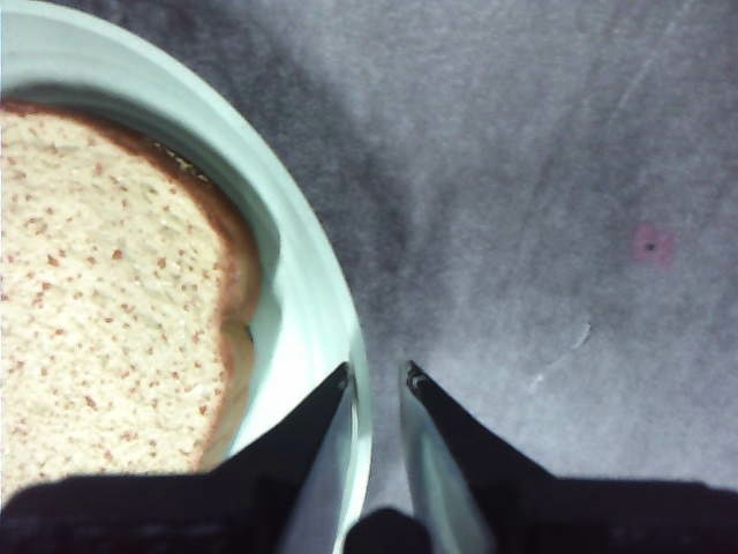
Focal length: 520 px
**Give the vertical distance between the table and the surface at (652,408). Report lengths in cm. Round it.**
0 cm

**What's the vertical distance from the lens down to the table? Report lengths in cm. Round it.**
14 cm

